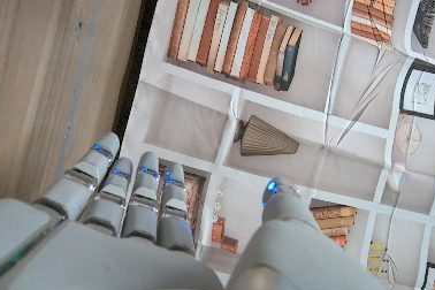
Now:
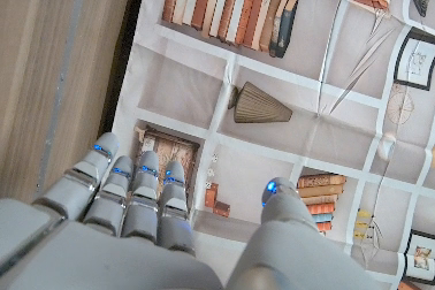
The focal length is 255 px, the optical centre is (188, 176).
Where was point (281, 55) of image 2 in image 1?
[286, 89]
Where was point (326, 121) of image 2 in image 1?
[333, 152]
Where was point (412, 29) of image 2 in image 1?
[415, 60]
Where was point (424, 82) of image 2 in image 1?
[430, 111]
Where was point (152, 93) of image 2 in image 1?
[157, 128]
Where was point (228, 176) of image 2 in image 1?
[235, 210]
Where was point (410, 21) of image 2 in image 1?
[412, 52]
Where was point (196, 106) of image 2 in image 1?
[201, 140]
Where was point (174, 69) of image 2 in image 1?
[179, 104]
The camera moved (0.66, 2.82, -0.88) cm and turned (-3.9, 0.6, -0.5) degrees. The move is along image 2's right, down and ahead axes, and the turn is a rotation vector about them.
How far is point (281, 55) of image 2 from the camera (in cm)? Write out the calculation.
Match in image 1: (286, 89)
Lens distortion: small, but non-square pixels can throw off triangulation
Depth ≈ 51.5 cm
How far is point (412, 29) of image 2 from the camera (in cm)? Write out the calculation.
Match in image 1: (415, 60)
Lens distortion: small, but non-square pixels can throw off triangulation
Depth ≈ 55.1 cm
